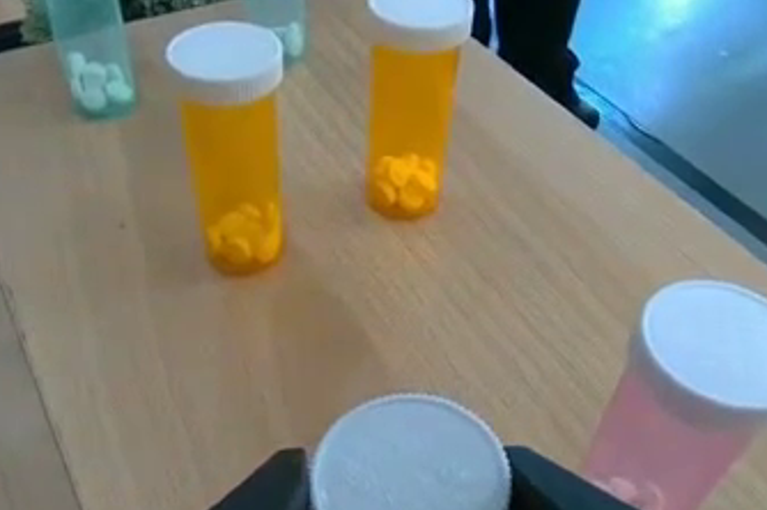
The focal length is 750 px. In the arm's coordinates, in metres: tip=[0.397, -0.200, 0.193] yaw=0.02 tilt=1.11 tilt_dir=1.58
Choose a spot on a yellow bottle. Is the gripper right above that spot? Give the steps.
Yellow bottle: at (223, 58)
Where the gripper would land: (415, 476)
Offset right in the image ≈ -0.037 m
Offset up in the image ≈ 0.100 m
Image right, in the arm's axes = (cos(yaw), sin(yaw)) = (cos(0.02), sin(0.02)) = (1.000, 0.020)
Image up, in the arm's axes = (-sin(yaw), cos(yaw)) = (-0.020, 1.000)
Move = offset right * image right + offset up * image up = -0.037 * (1.000, 0.020) + 0.100 * (-0.020, 1.000) = (-0.039, 0.099) m
New position = tip + move = (0.397, -0.200) + (-0.039, 0.099) = (0.358, -0.101) m
Length of the move = sqrt((-0.039)^2 + 0.099^2) = 0.106 m
Lined up (within 0.02 m)? 0.106 >= 0.02, so no
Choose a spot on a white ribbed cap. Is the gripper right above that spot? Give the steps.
White ribbed cap: at (423, 8)
Where the gripper would land: (415, 476)
Offset right in the image ≈ 0.009 m
Offset up in the image ≈ 0.125 m
Image right, in the arm's axes = (cos(yaw), sin(yaw)) = (cos(0.02), sin(0.02)) = (1.000, 0.020)
Image up, in the arm's axes = (-sin(yaw), cos(yaw)) = (-0.020, 1.000)
Move = offset right * image right + offset up * image up = 0.009 * (1.000, 0.020) + 0.125 * (-0.020, 1.000) = (0.006, 0.125) m
New position = tip + move = (0.397, -0.200) + (0.006, 0.125) = (0.403, -0.075) m
Length of the move = sqrt(0.006^2 + 0.125^2) = 0.125 m
Lined up (within 0.02 m)? 0.125 >= 0.02, so no
